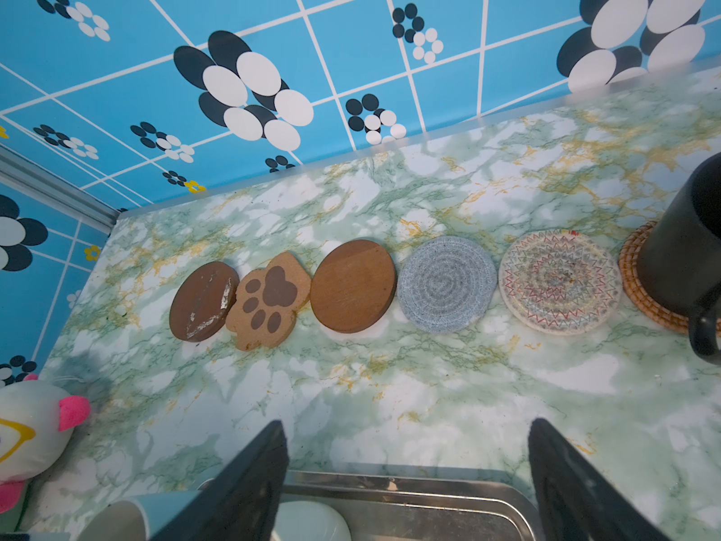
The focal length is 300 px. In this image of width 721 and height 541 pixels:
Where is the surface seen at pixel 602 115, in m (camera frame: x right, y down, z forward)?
(0.295, -0.177, 0.331)

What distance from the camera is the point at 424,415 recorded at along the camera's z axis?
0.282m

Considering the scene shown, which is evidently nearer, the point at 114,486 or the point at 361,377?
the point at 361,377

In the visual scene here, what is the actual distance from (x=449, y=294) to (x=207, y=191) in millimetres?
505

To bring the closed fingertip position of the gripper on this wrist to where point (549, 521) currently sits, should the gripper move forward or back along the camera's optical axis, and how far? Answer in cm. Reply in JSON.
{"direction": "back", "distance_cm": 2.0}

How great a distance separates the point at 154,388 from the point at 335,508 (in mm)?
306

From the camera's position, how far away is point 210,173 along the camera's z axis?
0.608 m

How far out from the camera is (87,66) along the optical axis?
0.454 metres

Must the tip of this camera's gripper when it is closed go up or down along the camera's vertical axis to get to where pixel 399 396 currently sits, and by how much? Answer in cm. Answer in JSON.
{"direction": "down", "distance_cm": 6.7}

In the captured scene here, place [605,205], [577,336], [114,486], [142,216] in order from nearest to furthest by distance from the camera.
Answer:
1. [577,336]
2. [605,205]
3. [114,486]
4. [142,216]

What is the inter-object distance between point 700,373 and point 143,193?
87.9 centimetres

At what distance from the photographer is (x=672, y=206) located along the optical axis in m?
0.192

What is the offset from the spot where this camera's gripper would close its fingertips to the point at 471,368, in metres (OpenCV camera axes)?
(0.095, 0.039, 0.185)

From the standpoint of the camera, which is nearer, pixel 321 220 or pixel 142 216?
pixel 321 220

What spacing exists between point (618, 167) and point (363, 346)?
1.098 feet

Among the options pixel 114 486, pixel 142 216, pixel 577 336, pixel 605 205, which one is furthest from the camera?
pixel 142 216

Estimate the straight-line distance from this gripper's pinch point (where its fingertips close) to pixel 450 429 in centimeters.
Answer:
20.5

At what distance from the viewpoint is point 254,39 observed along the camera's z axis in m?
0.394

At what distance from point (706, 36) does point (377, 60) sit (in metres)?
0.401

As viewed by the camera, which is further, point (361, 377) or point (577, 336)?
point (361, 377)

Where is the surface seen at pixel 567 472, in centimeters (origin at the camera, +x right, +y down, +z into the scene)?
(4.8, 4.4, 6.6)

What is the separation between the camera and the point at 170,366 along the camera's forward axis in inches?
17.78

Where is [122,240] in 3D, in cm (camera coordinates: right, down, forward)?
(-45.4, -5.4, 65.0)

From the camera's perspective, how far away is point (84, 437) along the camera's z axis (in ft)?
1.520

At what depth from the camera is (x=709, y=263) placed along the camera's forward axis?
17.0 cm

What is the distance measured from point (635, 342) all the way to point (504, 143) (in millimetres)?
258

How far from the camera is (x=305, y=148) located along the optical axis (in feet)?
1.736
